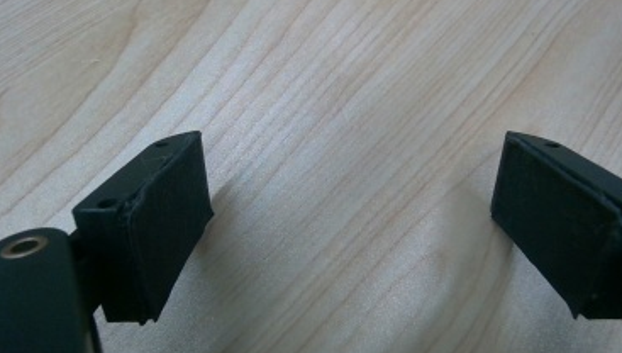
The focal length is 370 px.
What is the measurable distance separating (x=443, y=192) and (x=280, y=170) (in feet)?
0.154

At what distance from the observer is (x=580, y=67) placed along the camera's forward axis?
0.118 m

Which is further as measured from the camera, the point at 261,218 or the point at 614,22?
the point at 614,22

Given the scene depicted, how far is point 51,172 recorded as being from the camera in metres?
0.109

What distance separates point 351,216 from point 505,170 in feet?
0.133

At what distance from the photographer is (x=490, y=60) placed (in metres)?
0.120

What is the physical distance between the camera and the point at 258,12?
0.130 m

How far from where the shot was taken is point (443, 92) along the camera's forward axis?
11.5 centimetres

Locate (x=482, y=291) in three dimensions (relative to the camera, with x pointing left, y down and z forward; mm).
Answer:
(-44, 29, 92)

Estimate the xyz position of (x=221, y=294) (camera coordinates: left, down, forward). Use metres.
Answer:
(0.023, 0.030, 0.094)

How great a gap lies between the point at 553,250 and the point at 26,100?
148 mm

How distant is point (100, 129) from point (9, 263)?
75 mm

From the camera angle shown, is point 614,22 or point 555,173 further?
point 614,22

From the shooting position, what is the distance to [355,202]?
10.3 centimetres

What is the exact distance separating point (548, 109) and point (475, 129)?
26 mm

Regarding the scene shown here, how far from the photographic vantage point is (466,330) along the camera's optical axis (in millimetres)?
89

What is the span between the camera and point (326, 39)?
125mm

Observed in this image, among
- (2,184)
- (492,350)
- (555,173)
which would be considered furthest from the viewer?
(2,184)

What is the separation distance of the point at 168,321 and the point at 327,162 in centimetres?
5.8

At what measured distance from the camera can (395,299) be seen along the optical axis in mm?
92

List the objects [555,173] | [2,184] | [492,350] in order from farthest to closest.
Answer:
1. [2,184]
2. [492,350]
3. [555,173]

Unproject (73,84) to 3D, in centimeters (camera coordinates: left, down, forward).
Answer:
(7.6, -3.0, 12.0)
